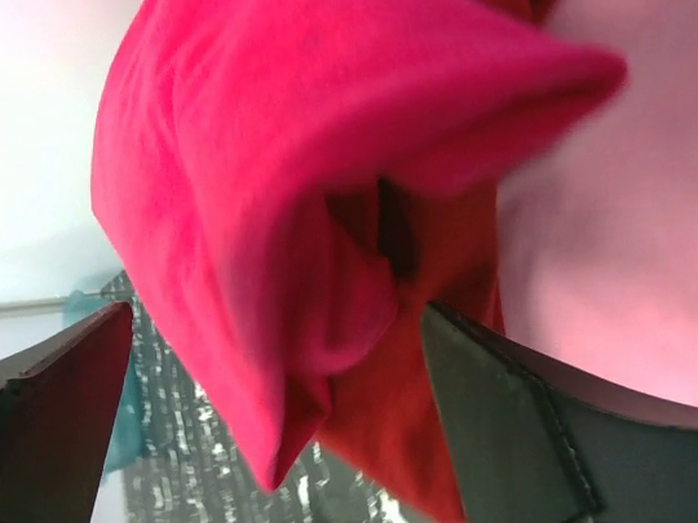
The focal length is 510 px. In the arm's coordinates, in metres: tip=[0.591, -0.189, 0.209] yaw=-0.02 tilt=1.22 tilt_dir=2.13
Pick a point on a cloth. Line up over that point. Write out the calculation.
Cloth: pixel (437, 103)
Going straight down, the gripper lands at: (600, 297)
Gap right in the image ≈ 0.061 m, after correcting for the viewing angle (in raw pixels, the point is left of the landing spot)
Gap up in the image ≈ 0.046 m
Image right, in the arm's axes = (cos(yaw), sin(yaw)) = (cos(-0.02), sin(-0.02)) = (1.000, -0.020)
Image up, in the arm's axes = (-sin(yaw), cos(yaw)) = (0.020, 1.000)
Move = gap right · image right + gap up · image up = 0.061 · (1.000, -0.020) + 0.046 · (0.020, 1.000) = (0.062, 0.045) m
Goal = tip + move = (0.591, -0.189) + (0.062, 0.045) = (0.653, -0.144) m
Length of the move = √(0.062² + 0.045²) = 0.077 m
Already lined up (within 0.02 m)? 0.077 ≥ 0.02, so no
